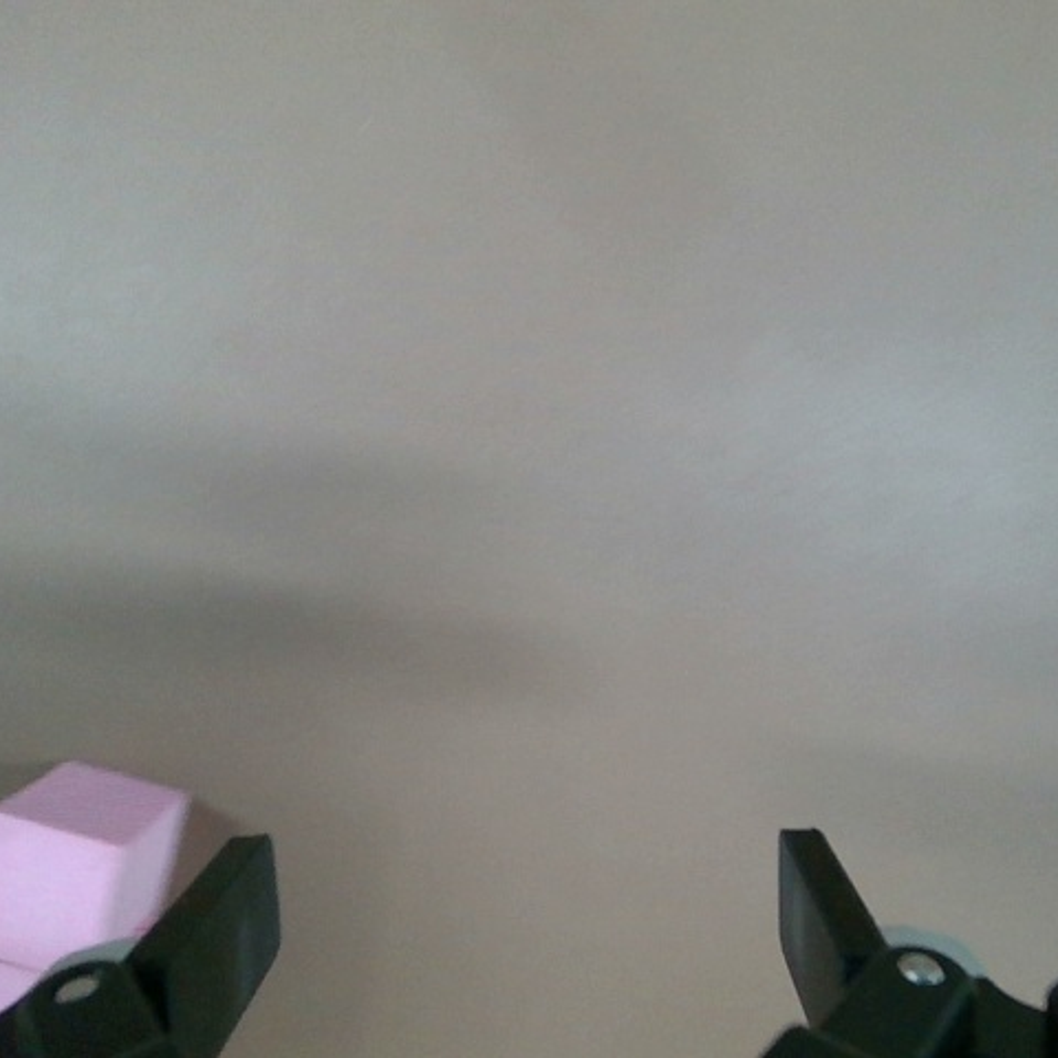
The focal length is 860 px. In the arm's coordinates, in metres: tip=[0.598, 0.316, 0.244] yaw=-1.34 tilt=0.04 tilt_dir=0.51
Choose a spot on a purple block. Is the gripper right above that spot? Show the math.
Purple block: pixel (76, 858)
Where the gripper would land: (566, 615)
Error right in the image ~ -0.201 m
Error up in the image ~ -0.085 m
Image right, in the arm's axes = (cos(yaw), sin(yaw)) = (cos(-1.34), sin(-1.34)) = (0.229, -0.973)
Image up, in the arm's axes = (-sin(yaw), cos(yaw)) = (0.973, 0.229)
Move = error right * image right + error up * image up = -0.201 * (0.229, -0.973) + (-0.085) * (0.973, 0.229) = (-0.129, 0.176) m
Goal = tip + move = (0.598, 0.316) + (-0.129, 0.176) = (0.469, 0.492) m
Distance to move = sqrt((-0.129)**2 + 0.176**2) = 0.218 m
Lined up (within 0.02 m)? 0.218 >= 0.02, so no
